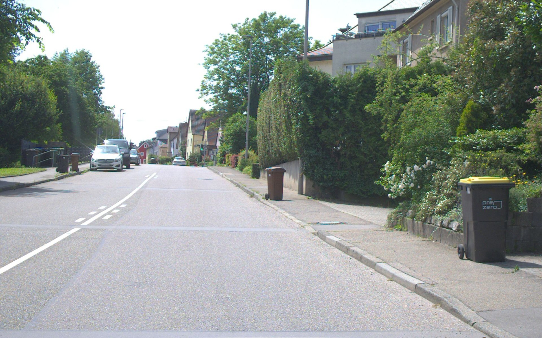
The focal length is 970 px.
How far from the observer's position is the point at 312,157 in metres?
29.9

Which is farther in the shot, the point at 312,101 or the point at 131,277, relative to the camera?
the point at 312,101

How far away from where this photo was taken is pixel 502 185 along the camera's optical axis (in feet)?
39.9

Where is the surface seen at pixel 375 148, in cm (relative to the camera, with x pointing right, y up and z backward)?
(322, 51, -2942)

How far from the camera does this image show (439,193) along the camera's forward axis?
16017mm

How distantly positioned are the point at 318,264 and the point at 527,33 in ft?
18.1

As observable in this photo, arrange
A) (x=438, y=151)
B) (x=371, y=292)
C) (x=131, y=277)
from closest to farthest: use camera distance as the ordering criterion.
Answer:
(x=371, y=292), (x=131, y=277), (x=438, y=151)

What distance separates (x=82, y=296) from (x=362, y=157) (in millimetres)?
20408

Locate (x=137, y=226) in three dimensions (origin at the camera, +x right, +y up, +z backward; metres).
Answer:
(-2.52, -1.17, -18.51)

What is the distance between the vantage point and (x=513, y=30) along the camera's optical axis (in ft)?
53.3

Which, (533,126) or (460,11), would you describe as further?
(460,11)

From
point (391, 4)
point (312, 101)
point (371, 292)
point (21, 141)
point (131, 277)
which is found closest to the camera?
point (371, 292)

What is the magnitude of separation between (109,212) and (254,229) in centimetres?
507

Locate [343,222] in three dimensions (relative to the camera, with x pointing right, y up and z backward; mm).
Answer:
(1551, -1182, -20166)

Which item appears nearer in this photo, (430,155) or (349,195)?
(430,155)

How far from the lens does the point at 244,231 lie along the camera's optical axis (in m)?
18.4

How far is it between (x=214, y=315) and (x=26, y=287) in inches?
106

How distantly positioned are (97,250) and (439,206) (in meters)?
5.54

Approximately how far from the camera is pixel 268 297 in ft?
33.5

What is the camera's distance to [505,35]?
54.8 ft

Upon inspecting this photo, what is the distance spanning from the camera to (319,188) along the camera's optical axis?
30.1 metres

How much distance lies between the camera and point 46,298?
995 centimetres

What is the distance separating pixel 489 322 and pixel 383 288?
8.46 feet
